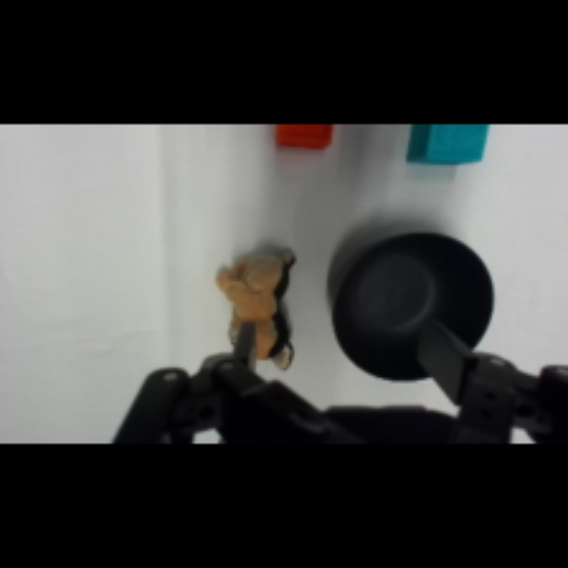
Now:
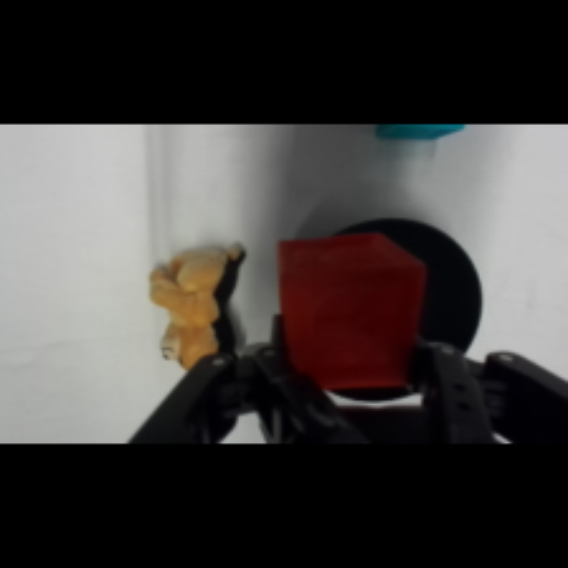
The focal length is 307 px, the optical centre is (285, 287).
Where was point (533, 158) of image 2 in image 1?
[538, 181]
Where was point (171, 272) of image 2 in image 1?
[235, 274]
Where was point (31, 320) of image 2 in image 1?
[112, 313]
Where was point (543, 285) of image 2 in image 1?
[545, 286]
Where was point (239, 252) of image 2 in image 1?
[290, 257]
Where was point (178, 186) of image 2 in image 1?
[242, 203]
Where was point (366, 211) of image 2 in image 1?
[397, 224]
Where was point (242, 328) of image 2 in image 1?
[289, 321]
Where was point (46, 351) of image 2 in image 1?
[123, 339]
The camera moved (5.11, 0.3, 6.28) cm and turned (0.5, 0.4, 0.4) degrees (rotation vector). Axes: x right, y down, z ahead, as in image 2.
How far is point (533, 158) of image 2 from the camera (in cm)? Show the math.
Same point in image 1: (538, 181)
Lens distortion: small
With the camera's turn undone = (538, 181) rotated by (-0.5, -0.4, -0.4) degrees = (533, 183)
Parallax in y = 183 − 158 = 25 px
Pixels from centre = 183 − 287 = -104 px
Depth = (focal length × move down − pixels from centre × move ahead) / parallax = (307 × 0.3 − (-104) × 6.28) / 25 = (92.1 − (-653.12)) / 25 = 745.22 / 25 = 29.8 cm
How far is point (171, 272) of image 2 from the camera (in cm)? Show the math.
Same point in image 1: (235, 274)
Lens distortion: small
With the camera's turn undone = (235, 274) rotated by (-0.5, -0.4, -0.4) degrees = (233, 277)
Parallax in x = 233 − 171 = 62 px
Pixels from centre = 233 − 285 = -52 px
Depth = (focal length × move right − pixels from centre × move ahead) / parallax = (307 × 5.11 − (-52) × 6.28) / 62 = (1568.77 − (-326.56)) / 62 = 1895.33 / 62 = 30.6 cm
